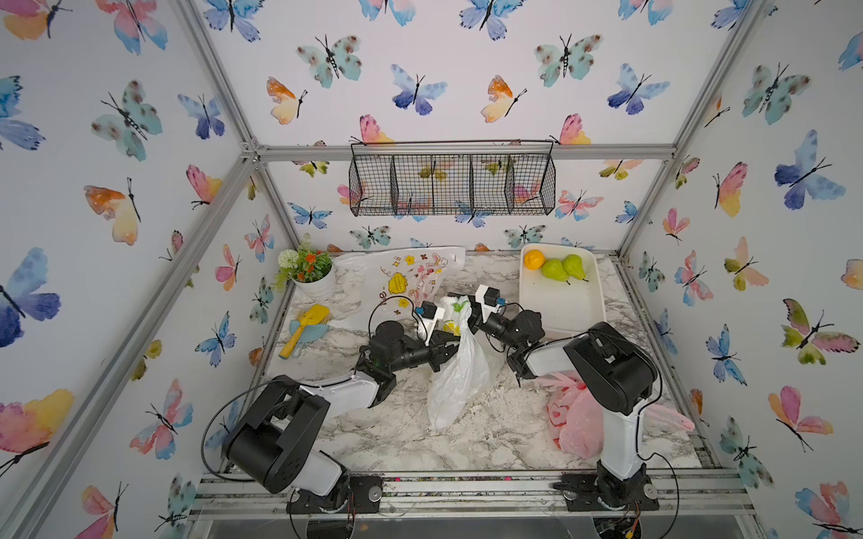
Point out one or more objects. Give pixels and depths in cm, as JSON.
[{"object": "black wire basket", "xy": [394, 178], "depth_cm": 99.3}, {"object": "potted flower plant", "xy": [312, 272], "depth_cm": 101.1}]
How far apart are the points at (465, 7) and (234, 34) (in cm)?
51.6
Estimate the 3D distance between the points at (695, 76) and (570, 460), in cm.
97.3
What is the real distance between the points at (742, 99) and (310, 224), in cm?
122.0
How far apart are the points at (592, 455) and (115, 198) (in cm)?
103.9
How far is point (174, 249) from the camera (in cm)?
70.8
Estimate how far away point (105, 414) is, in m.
0.50
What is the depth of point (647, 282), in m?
1.14
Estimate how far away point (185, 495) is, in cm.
72.5
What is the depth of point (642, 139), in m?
0.94
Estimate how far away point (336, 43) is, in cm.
77.5
